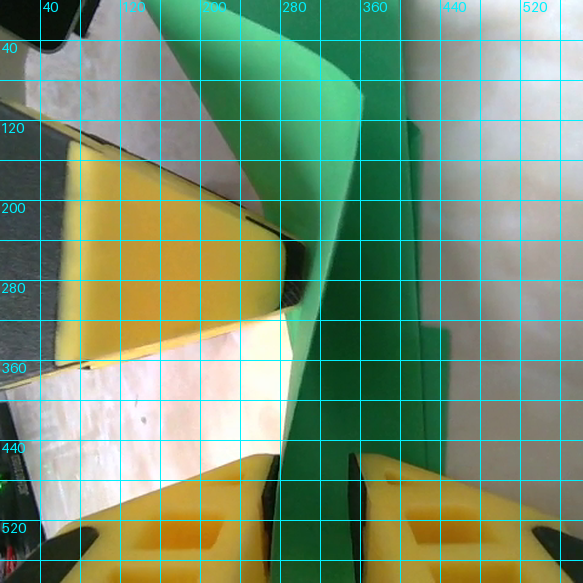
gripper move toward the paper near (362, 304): 0.9 cm to the right / 3.0 cm up / 1.6 cm forward
